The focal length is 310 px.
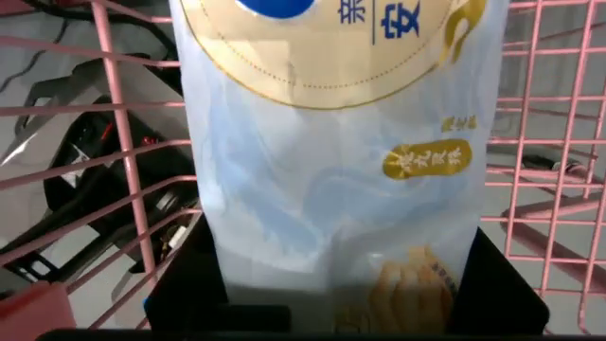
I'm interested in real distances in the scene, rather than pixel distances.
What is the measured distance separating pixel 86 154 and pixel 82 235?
288mm

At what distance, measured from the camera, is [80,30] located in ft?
2.862

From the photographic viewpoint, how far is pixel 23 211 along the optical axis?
2.646ft

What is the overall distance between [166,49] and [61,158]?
1.212ft

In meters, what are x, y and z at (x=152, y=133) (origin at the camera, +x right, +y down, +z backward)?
(-0.304, -0.077, -0.646)

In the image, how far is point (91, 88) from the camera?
2.124ft

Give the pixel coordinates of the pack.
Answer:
(342, 162)

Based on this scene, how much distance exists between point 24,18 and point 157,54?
1.433ft

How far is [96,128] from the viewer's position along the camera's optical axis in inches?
27.74

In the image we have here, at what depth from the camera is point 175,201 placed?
69.4cm

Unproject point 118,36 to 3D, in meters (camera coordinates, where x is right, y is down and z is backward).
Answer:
(-0.489, -0.362, -0.842)

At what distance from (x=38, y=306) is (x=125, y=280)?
2.760 feet

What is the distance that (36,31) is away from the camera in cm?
90.3

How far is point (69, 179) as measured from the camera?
75.0cm

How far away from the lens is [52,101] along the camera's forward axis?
680mm
